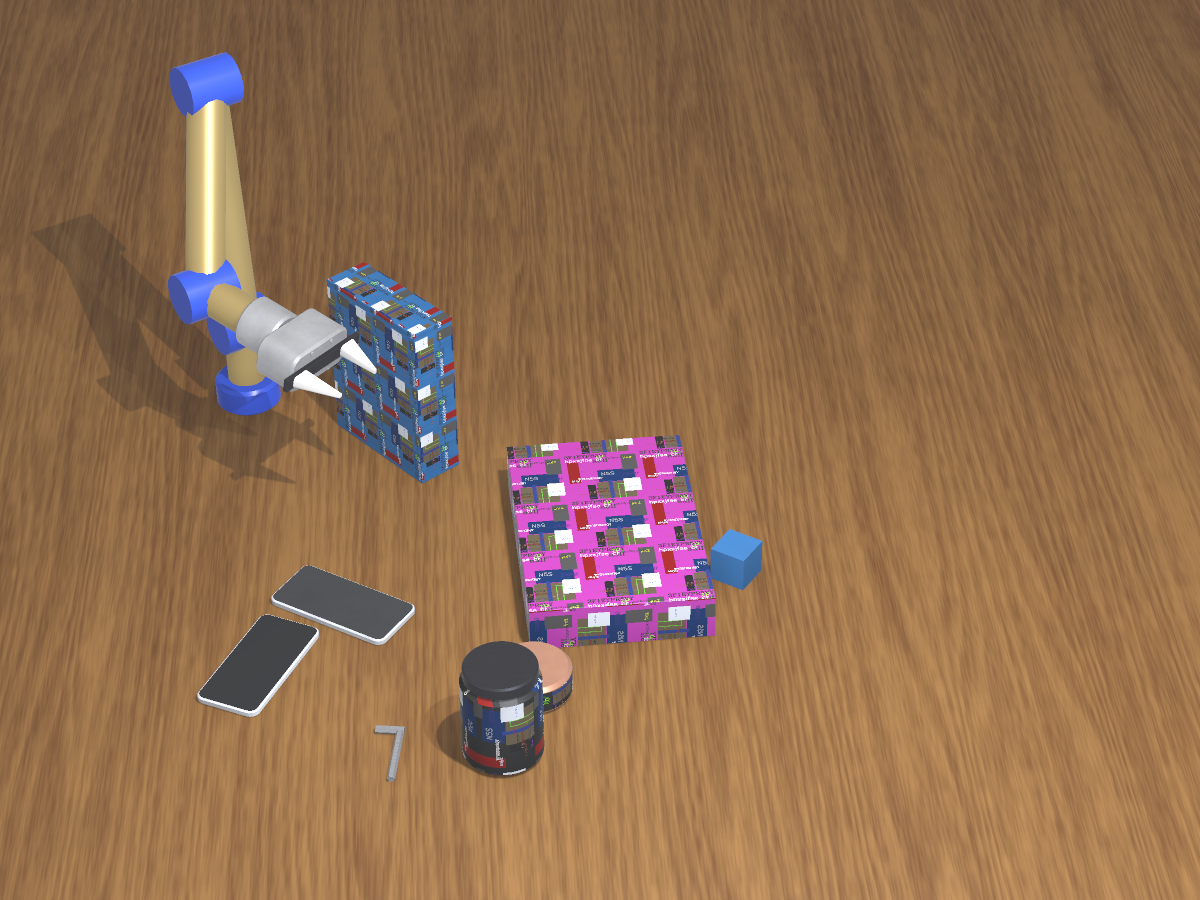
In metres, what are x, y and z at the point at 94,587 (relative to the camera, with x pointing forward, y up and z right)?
(3.072, -0.154, -0.566)

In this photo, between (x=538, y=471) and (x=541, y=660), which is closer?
(x=541, y=660)

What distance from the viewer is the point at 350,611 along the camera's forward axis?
9.913 ft

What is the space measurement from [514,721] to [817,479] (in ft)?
2.018

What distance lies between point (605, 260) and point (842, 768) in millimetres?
1008

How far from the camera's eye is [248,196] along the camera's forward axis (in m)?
3.753

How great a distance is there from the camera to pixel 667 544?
303.8 centimetres

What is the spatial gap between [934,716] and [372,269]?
853 mm

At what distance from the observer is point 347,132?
3893mm

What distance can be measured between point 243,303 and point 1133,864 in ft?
3.806

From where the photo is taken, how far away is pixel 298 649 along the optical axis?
2.970 m

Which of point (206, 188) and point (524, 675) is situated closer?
point (524, 675)

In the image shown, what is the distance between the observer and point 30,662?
296.9 centimetres

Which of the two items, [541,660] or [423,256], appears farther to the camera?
[423,256]

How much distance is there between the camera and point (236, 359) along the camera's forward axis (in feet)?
10.840

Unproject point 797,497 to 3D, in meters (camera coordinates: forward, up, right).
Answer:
(3.195, -0.055, 0.230)

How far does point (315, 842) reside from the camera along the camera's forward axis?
9.000 ft
